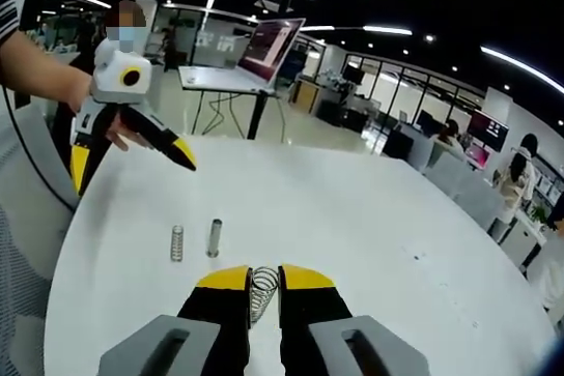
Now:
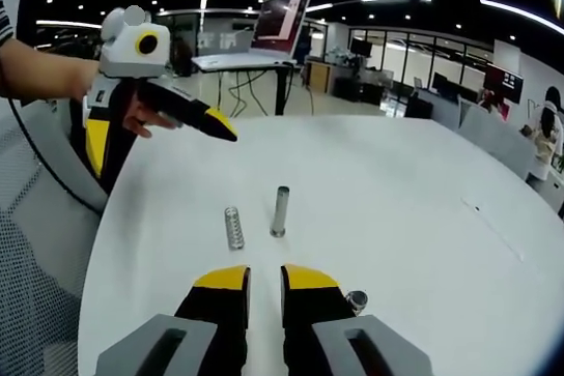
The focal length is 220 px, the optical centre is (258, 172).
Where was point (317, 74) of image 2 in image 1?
[305, 93]
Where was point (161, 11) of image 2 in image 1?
[167, 3]
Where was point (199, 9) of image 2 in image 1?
[204, 8]
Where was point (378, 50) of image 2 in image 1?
[370, 79]
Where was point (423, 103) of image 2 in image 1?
[404, 137]
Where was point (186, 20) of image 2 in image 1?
[189, 16]
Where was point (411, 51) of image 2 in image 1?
[402, 85]
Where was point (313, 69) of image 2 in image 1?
[302, 88]
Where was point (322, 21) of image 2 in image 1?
[322, 41]
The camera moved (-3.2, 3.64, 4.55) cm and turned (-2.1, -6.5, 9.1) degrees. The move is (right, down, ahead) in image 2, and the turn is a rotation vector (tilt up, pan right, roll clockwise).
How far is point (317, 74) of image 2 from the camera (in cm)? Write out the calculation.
Same point in image 1: (305, 93)
Lens distortion: too large to triangulate
Depth by eye: about 452.8 cm
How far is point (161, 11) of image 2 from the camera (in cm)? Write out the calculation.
Same point in image 1: (167, 3)
Lens distortion: too large to triangulate
Depth by eye: about 406.0 cm
